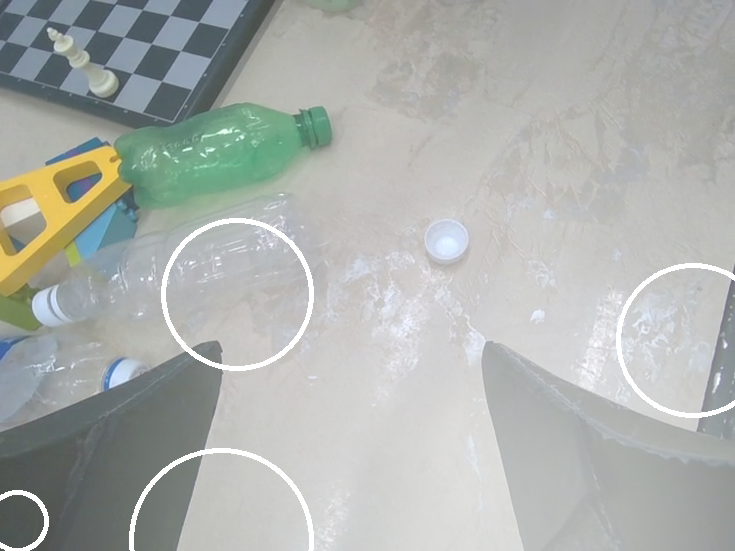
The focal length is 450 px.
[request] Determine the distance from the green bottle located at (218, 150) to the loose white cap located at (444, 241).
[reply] approximately 18.1 centimetres
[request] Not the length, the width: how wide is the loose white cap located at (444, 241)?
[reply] approximately 3.2 centimetres
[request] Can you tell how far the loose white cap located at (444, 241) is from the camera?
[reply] approximately 32.2 centimetres
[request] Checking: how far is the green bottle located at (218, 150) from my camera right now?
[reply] approximately 33.2 centimetres
